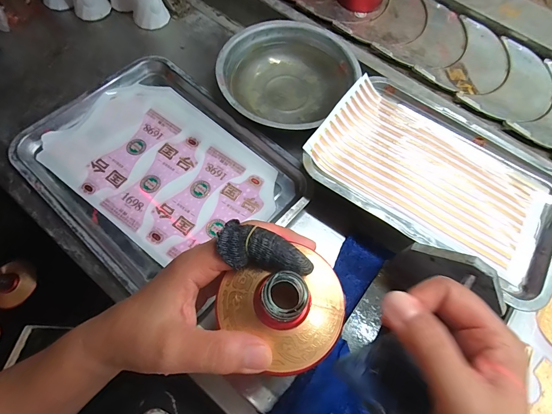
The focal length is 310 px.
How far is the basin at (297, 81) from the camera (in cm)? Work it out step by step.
Opposite edges: (215, 74), (361, 74)
Real size ≈ 21.1 cm
Size in the image = 361 - 215 = 146 px
Distance = focal length × real size / size in the image = 310 × 21.1 / 146 = 44.8 cm
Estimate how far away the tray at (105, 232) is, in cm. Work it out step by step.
Opposite edges: (85, 271), (285, 151)
Real size ≈ 31.0 cm
Size in the image = √((285 - 85)² + (271 - 151)²) = 233 px
Distance = focal length × real size / size in the image = 310 × 31.0 / 233 = 41.2 cm
